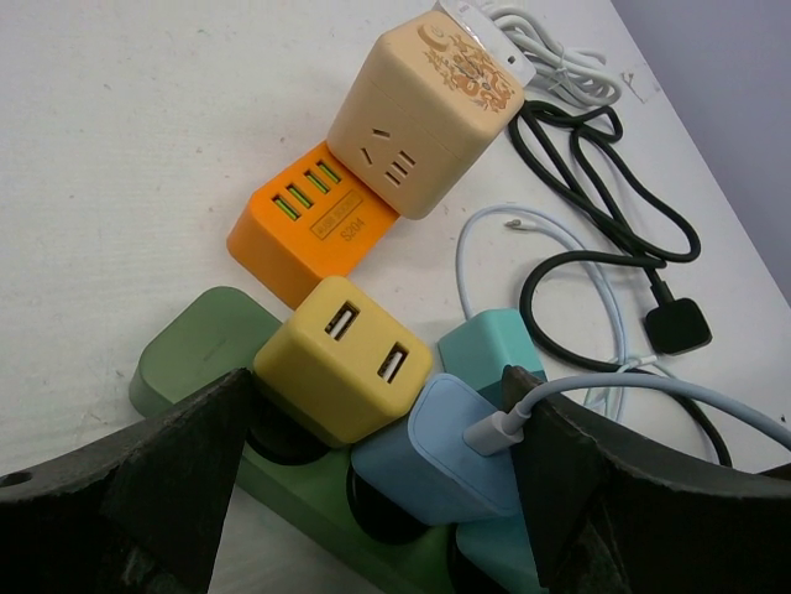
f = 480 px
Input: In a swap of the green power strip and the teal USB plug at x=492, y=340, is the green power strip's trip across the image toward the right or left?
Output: Right
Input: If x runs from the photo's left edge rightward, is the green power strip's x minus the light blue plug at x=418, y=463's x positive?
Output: No
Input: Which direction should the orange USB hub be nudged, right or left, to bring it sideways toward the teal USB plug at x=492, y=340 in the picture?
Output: Right
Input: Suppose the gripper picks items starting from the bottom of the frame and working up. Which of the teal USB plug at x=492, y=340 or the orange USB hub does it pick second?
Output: The orange USB hub
